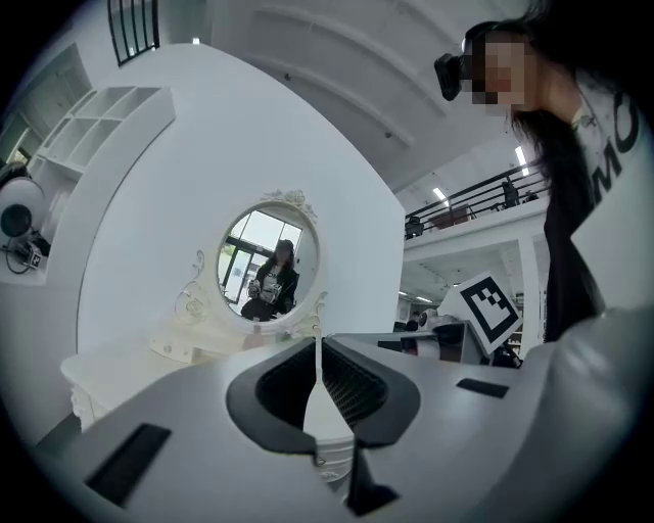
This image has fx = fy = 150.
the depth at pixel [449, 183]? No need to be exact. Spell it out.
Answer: three hundred seventy centimetres
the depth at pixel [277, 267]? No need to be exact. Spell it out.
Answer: seventy-one centimetres
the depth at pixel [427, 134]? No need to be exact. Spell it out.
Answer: two hundred ninety-eight centimetres
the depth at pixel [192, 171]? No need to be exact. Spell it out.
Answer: fifty-five centimetres
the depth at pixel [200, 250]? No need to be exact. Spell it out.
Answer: fifty-two centimetres
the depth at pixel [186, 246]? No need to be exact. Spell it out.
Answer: fifty-one centimetres
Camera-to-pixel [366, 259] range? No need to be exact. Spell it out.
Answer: ninety-two centimetres
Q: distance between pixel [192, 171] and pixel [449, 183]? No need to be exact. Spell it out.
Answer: five hundred eighty centimetres
